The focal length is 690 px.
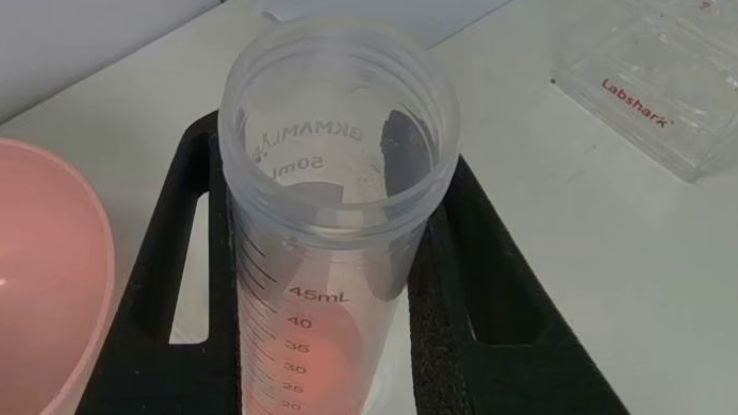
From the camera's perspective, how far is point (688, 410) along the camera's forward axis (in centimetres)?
30.8

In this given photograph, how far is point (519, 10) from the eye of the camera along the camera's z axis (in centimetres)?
42.5

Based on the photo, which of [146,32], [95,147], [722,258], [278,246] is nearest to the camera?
[278,246]

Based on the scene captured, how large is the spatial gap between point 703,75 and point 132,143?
0.285m

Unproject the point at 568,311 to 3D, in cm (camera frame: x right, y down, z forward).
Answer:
(8.6, 4.5, 32.8)

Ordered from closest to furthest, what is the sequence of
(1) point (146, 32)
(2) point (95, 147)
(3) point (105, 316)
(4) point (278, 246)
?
1. (4) point (278, 246)
2. (3) point (105, 316)
3. (2) point (95, 147)
4. (1) point (146, 32)

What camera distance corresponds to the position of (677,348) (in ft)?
1.053

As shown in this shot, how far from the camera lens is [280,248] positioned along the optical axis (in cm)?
9.7

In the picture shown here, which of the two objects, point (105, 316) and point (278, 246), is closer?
point (278, 246)

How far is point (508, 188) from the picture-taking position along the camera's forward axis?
0.361 m

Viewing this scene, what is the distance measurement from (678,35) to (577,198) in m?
0.087

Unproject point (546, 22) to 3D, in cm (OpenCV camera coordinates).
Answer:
(10.3, -11.0, 42.0)

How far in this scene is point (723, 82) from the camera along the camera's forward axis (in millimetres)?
338

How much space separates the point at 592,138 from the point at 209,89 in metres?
0.210

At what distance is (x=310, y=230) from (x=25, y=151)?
0.744 feet

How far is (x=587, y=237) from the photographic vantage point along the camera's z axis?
348 mm

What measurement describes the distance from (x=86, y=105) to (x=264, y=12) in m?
0.125

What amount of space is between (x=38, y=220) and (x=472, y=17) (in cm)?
27.3

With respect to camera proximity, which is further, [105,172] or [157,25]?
[157,25]

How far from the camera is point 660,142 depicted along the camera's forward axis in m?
0.367

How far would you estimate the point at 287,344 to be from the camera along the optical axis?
0.120 meters

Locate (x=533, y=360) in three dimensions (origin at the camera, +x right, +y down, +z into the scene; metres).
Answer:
(0.017, 0.017, 0.081)
